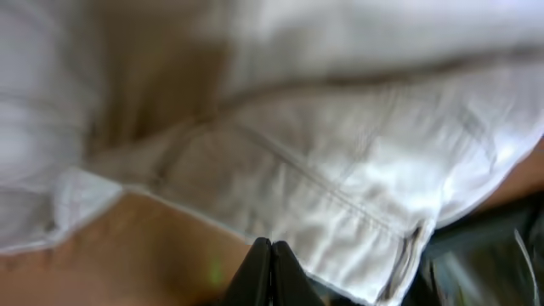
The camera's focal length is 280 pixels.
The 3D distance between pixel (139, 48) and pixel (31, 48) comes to 4.7 cm.
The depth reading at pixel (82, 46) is 13.7 cm.
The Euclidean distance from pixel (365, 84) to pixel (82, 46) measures 16.8 cm.
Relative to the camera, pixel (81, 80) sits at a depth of 15.0 cm.
